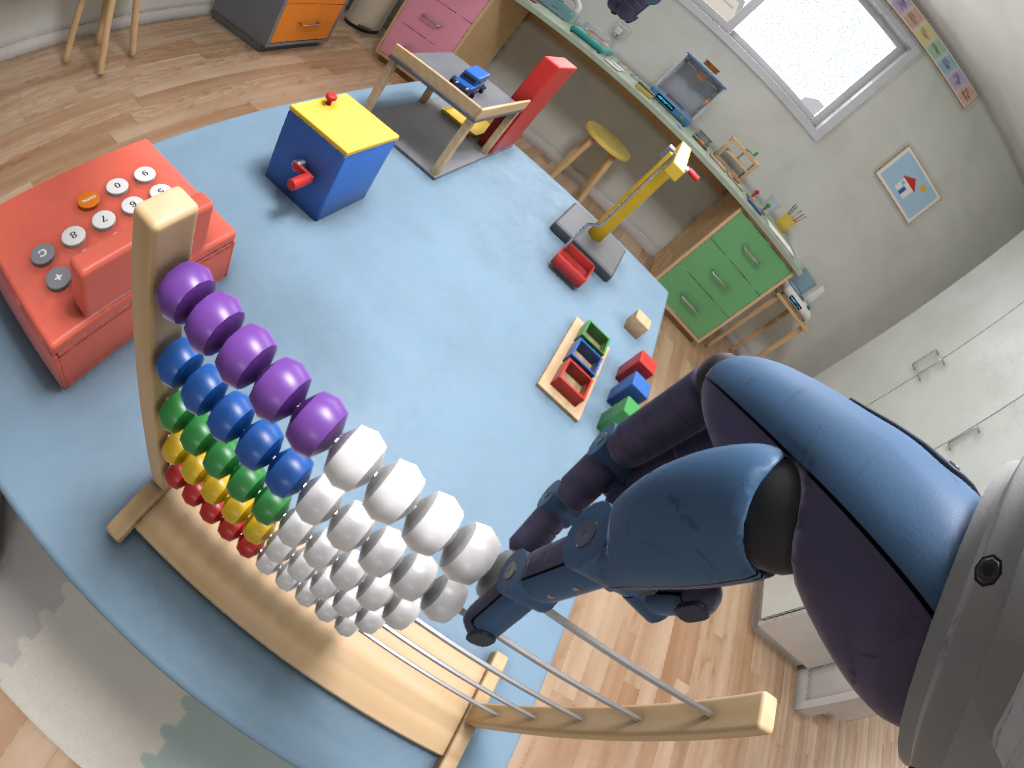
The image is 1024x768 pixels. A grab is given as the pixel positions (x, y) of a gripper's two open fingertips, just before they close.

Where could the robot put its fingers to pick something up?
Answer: [[548, 357], [591, 397]]

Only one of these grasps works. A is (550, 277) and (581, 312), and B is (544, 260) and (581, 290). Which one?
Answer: B

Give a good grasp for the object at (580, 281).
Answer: [[547, 259], [578, 292]]

